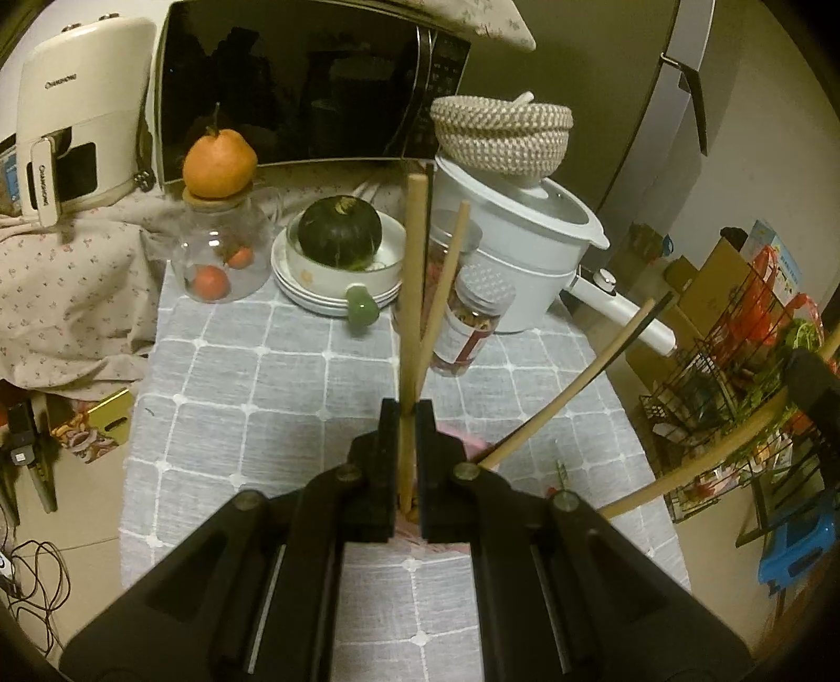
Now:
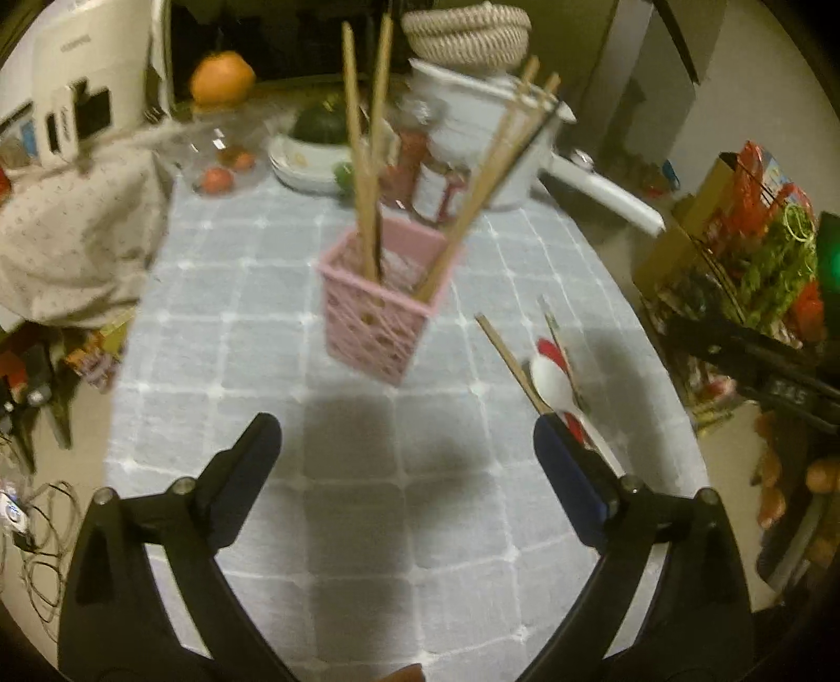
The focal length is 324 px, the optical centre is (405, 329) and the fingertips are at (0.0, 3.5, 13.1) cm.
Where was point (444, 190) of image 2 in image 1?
[469, 336]
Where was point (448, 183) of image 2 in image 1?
[474, 330]
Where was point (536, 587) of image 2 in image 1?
out of view
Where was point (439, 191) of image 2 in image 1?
[462, 337]
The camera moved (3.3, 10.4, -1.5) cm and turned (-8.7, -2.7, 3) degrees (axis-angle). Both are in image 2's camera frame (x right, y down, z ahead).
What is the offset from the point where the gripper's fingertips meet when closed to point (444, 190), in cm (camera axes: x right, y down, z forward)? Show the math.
Match in image 1: (469, 336)
Lens distortion: too large to triangulate
Depth ≈ 31.3 cm
Right of the camera ≈ 4.1 cm
Down from the camera ≈ -14.5 cm
From the fingertips = (right, down, depth) − fingertips = (4.1, -14.5, 31.3) − (0.0, 3.5, 13.1) = (4.1, -18.0, 18.2) cm
Would closing now pinch that exact spot? no
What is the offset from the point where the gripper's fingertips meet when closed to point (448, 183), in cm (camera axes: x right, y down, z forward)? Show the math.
Match in image 1: (474, 330)
Lens distortion: too large to triangulate
Depth ≈ 30.7 cm
Right of the camera ≈ 4.4 cm
Down from the camera ≈ -15.1 cm
From the fingertips = (right, down, depth) − fingertips = (4.4, -15.1, 30.7) − (0.0, 3.5, 13.1) = (4.4, -18.6, 17.6) cm
Would closing now pinch that exact spot? no
